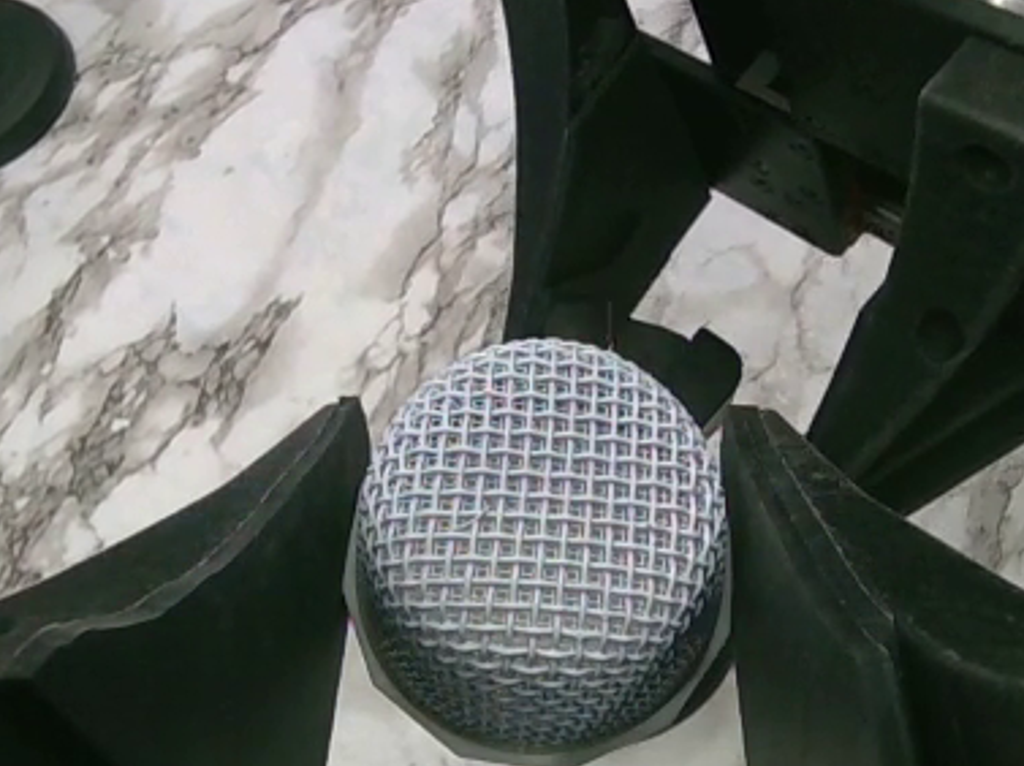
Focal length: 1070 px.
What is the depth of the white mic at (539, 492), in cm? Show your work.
Real span ≈ 4.9 cm
Endpoints: (539, 340), (539, 764)
Span in pixels = 764 − 340 = 424 px
Distance = focal length × real span ÷ span in pixels = 1070 × 4.9 ÷ 424 = 12.4 cm
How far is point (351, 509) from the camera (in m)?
0.130
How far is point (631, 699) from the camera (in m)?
0.116
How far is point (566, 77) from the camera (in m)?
0.198
